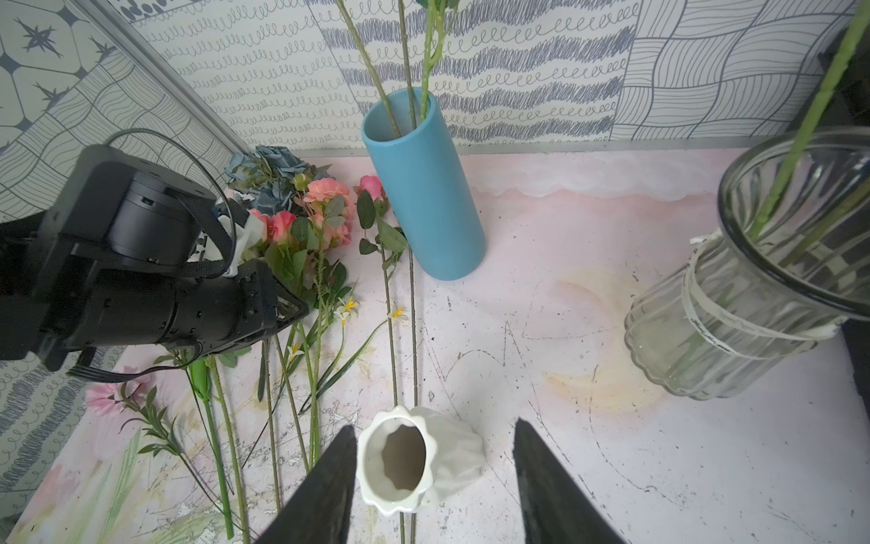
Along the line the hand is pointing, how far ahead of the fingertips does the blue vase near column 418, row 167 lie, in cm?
21.0 centimeters
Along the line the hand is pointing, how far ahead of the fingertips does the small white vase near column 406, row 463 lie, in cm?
5.5 centimeters
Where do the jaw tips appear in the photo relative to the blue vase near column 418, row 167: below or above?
below
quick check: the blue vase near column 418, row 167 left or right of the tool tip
left
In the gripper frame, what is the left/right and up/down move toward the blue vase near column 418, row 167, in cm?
1.3 centimeters left and 4.1 centimeters up
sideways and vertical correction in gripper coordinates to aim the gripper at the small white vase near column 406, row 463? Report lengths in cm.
1.6 centimeters left and 9.9 centimeters down
